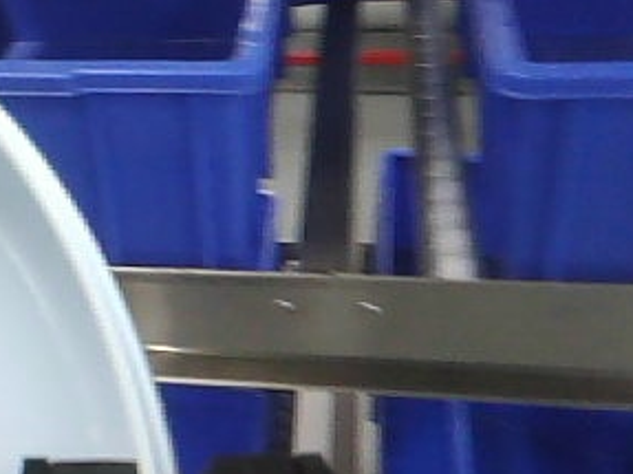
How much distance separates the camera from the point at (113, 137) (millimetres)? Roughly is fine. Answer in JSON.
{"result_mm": 703}
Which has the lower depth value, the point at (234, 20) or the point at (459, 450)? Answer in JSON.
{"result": "point at (459, 450)"}
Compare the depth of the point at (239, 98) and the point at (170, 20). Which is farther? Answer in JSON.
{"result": "point at (170, 20)"}
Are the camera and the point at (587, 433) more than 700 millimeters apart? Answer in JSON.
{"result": true}
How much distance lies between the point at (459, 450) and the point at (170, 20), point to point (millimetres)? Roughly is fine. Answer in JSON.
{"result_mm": 536}
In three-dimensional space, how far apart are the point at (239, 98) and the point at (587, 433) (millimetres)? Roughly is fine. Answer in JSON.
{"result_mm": 664}
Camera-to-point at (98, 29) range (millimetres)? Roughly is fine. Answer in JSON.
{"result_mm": 1161}
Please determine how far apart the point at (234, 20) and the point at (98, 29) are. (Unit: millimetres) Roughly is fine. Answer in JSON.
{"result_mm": 152}
